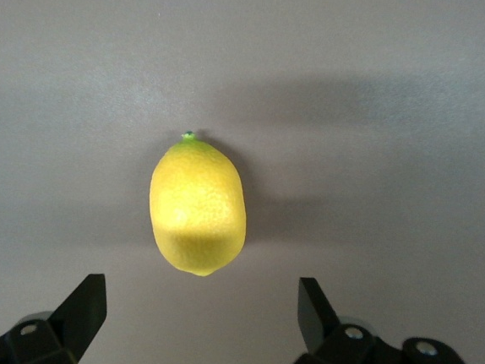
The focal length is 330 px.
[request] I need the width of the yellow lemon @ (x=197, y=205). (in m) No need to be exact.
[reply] approx. 0.06 meters
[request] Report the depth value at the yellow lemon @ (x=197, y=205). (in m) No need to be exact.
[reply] approx. 0.18 meters
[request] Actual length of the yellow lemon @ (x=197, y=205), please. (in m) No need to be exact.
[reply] approx. 0.09 meters
